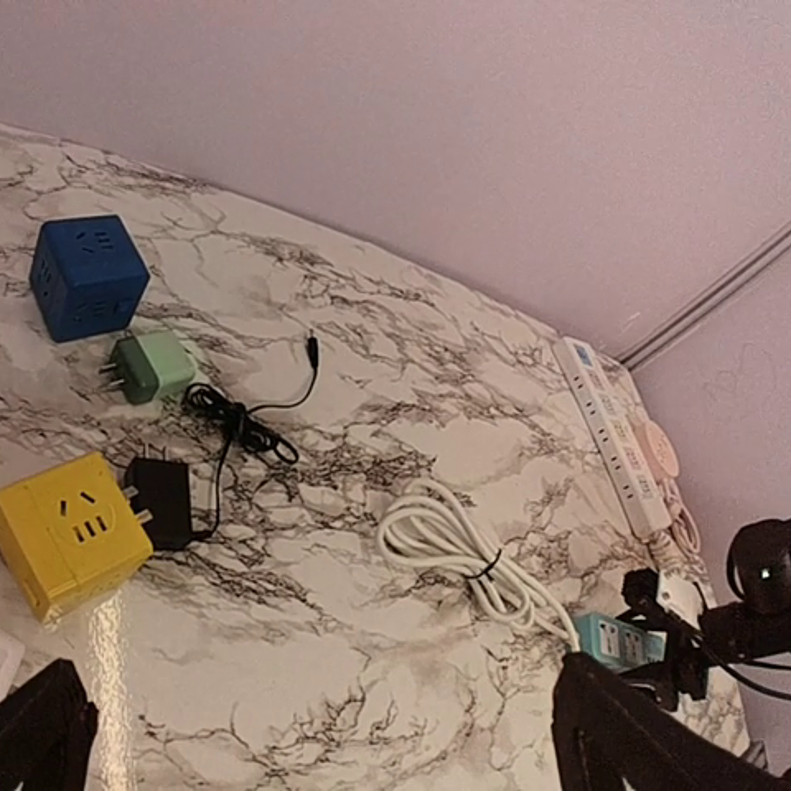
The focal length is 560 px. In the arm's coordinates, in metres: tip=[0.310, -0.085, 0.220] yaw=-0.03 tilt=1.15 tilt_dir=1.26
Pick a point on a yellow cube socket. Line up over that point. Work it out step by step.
Yellow cube socket: at (71, 539)
Going straight down, the gripper lands at: (104, 725)
Gap right in the image ≈ -0.036 m
Gap up in the image ≈ 0.078 m
Image right, in the arm's axes = (cos(yaw), sin(yaw)) = (cos(-0.03), sin(-0.03)) = (1.000, -0.030)
Image up, in the arm's axes = (-sin(yaw), cos(yaw)) = (0.030, 1.000)
Move = gap right × image right + gap up × image up = -0.036 × (1.000, -0.030) + 0.078 × (0.030, 1.000) = (-0.034, 0.079) m
Target = tip + move = (0.310, -0.085) + (-0.034, 0.079) = (0.276, -0.006) m
Distance to move = √((-0.034)² + 0.079²) = 0.086 m
Already lined up (within 0.02 m)? 0.086 ≥ 0.02, so no
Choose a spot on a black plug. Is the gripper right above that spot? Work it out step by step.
Black plug: at (160, 482)
Going straight down, the gripper lands at: (104, 725)
Gap right in the image ≈ 0.009 m
Gap up in the image ≈ 0.137 m
Image right, in the arm's axes = (cos(yaw), sin(yaw)) = (cos(-0.03), sin(-0.03)) = (1.000, -0.030)
Image up, in the arm's axes = (-sin(yaw), cos(yaw)) = (0.030, 1.000)
Move = gap right × image right + gap up × image up = 0.009 × (1.000, -0.030) + 0.137 × (0.030, 1.000) = (0.013, 0.137) m
Target = tip + move = (0.310, -0.085) + (0.013, 0.137) = (0.323, 0.052) m
Distance to move = √(0.013² + 0.137²) = 0.138 m
Lined up (within 0.02 m)? 0.138 ≥ 0.02, so no
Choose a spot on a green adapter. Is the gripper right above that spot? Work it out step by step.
Green adapter: at (149, 366)
Going straight down, the gripper lands at: (104, 725)
Gap right in the image ≈ -0.011 m, after correcting for the viewing angle (in raw pixels, the point is right of the landing spot)
Gap up in the image ≈ 0.215 m
Image right, in the arm's axes = (cos(yaw), sin(yaw)) = (cos(-0.03), sin(-0.03)) = (1.000, -0.030)
Image up, in the arm's axes = (-sin(yaw), cos(yaw)) = (0.030, 1.000)
Move = gap right × image right + gap up × image up = -0.011 × (1.000, -0.030) + 0.215 × (0.030, 1.000) = (-0.005, 0.215) m
Target = tip + move = (0.310, -0.085) + (-0.005, 0.215) = (0.305, 0.130) m
Distance to move = √((-0.005)² + 0.215²) = 0.215 m
Lined up (within 0.02 m)? 0.215 ≥ 0.02, so no
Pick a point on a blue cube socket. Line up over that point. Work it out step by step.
Blue cube socket: at (91, 276)
Going straight down, the gripper lands at: (104, 725)
Gap right in the image ≈ -0.066 m
Gap up in the image ≈ 0.242 m
Image right, in the arm's axes = (cos(yaw), sin(yaw)) = (cos(-0.03), sin(-0.03)) = (1.000, -0.030)
Image up, in the arm's axes = (-sin(yaw), cos(yaw)) = (0.030, 1.000)
Move = gap right × image right + gap up × image up = -0.066 × (1.000, -0.030) + 0.242 × (0.030, 1.000) = (-0.059, 0.244) m
Target = tip + move = (0.310, -0.085) + (-0.059, 0.244) = (0.251, 0.159) m
Distance to move = √((-0.059)² + 0.244²) = 0.251 m
Already lined up (within 0.02 m)? 0.251 ≥ 0.02, so no
